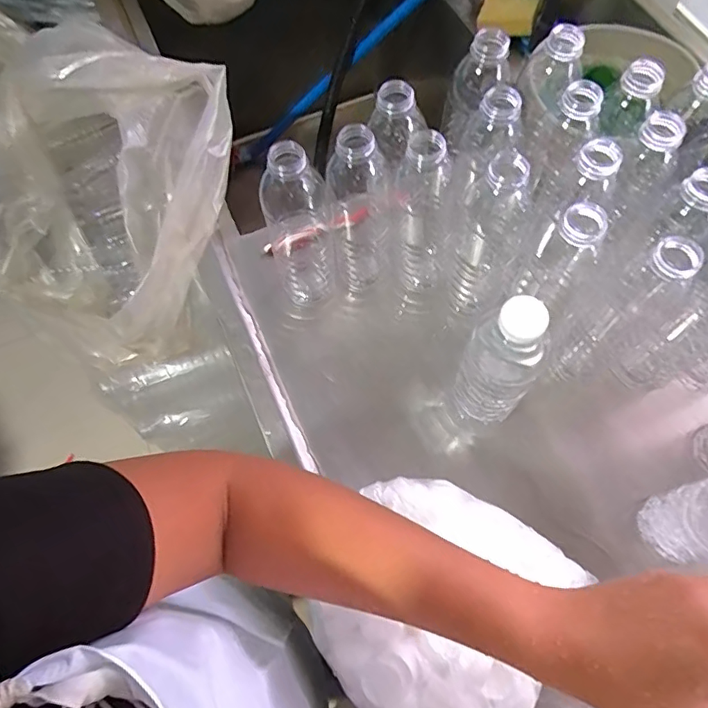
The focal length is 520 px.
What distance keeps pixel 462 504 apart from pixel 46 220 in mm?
859

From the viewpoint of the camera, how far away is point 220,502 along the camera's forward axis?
12.10 inches

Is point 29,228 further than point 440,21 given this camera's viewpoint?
No

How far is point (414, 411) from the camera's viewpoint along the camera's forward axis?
1.756 ft

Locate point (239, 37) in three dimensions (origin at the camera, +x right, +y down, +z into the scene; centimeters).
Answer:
(-19.1, -52.6, 86.3)

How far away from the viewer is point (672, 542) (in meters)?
0.429

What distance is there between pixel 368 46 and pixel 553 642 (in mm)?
910

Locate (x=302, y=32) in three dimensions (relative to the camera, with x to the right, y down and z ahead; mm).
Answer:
(-93, -578, 935)

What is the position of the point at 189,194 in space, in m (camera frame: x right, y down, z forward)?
(-0.198, -0.193, 0.627)

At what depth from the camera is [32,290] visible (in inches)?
35.51

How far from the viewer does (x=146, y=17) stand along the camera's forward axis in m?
0.774

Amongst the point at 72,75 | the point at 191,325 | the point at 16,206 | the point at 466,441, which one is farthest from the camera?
the point at 16,206

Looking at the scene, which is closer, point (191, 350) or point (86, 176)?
point (191, 350)

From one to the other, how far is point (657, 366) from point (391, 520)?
1.204 feet

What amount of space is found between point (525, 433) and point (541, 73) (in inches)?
13.37

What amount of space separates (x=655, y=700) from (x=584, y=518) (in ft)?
0.862

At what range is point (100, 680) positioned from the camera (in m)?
0.197

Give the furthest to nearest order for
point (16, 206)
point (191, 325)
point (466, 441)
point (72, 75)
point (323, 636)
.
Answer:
point (16, 206) → point (72, 75) → point (191, 325) → point (466, 441) → point (323, 636)

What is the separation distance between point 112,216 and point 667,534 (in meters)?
1.023

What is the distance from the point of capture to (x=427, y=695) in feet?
1.235

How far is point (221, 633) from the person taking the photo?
0.294 meters

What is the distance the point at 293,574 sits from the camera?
1.046 ft

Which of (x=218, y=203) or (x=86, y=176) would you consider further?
(x=86, y=176)
